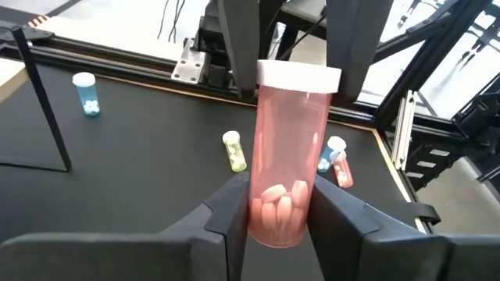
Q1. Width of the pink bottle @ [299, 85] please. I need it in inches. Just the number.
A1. 0.9

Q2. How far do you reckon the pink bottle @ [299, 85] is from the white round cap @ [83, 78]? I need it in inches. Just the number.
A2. 15.3

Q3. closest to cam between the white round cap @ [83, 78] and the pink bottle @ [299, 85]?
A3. pink bottle

